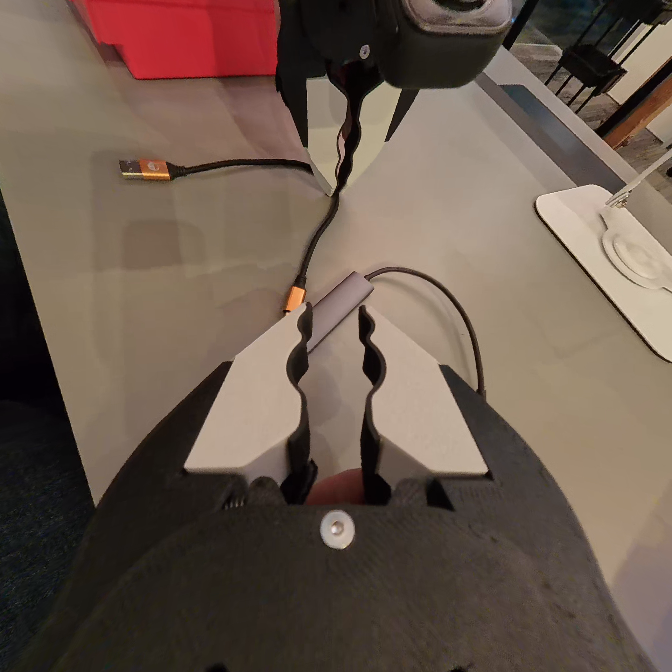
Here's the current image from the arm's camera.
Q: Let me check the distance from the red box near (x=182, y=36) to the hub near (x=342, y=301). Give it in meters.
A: 0.266 m.
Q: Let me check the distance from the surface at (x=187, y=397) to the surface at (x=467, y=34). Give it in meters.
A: 0.141 m.
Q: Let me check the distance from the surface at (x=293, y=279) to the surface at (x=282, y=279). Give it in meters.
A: 0.008 m.
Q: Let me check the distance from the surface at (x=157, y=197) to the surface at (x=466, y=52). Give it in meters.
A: 0.209 m.
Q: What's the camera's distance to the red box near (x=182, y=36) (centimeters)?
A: 23.7 cm.
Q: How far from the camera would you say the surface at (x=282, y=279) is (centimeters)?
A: 20.8 cm.
